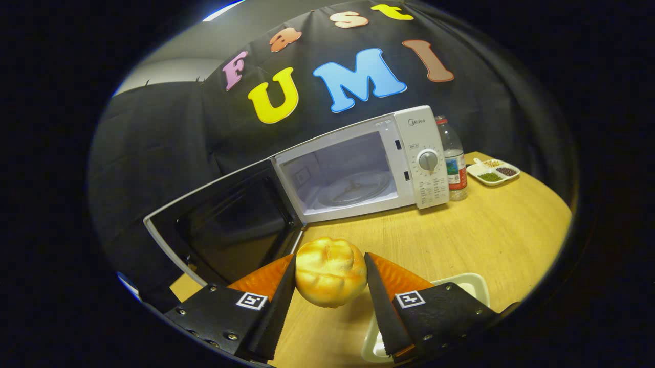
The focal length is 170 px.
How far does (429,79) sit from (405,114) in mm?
487

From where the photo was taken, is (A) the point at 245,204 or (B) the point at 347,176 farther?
(B) the point at 347,176

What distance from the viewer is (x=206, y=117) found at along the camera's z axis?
0.82 m

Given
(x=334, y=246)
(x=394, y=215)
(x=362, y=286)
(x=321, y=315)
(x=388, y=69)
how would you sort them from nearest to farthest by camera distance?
(x=362, y=286) < (x=334, y=246) < (x=321, y=315) < (x=394, y=215) < (x=388, y=69)

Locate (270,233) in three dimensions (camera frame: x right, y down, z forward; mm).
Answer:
(-124, 101, 314)

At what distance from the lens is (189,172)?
2.426 feet

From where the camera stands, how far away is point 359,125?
32.1 cm

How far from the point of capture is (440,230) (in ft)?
0.91

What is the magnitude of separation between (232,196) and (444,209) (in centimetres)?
43.9

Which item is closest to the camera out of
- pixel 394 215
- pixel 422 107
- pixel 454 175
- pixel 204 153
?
pixel 422 107

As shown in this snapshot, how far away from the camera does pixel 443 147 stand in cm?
29.1

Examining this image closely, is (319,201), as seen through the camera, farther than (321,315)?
Yes

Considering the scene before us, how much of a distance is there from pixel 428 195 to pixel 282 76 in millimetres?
860

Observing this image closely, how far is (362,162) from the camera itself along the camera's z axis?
1.916ft

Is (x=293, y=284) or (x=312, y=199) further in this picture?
(x=312, y=199)

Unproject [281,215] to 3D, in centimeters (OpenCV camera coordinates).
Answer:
(-12.0, 6.8, 38.5)

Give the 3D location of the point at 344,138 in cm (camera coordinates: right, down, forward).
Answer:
(2.6, -12.8, 34.0)

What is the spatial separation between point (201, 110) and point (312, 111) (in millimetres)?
908

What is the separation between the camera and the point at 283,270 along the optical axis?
0.11 metres

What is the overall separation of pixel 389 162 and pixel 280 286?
0.34 m

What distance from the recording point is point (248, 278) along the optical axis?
88 mm

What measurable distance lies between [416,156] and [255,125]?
32.01 inches

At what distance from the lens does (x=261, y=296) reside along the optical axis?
6.5cm
